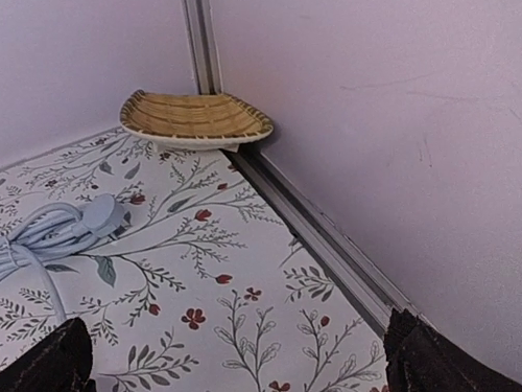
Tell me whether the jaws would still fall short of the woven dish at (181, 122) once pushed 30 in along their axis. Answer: No
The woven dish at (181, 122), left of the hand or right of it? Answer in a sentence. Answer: From the hand's current position, the woven dish at (181, 122) is to the left.
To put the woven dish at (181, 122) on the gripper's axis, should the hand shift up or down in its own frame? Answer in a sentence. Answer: In the gripper frame, pointing straight at the woven dish at (181, 122) requires the gripper to move down.
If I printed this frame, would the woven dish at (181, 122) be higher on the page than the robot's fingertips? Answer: Yes.
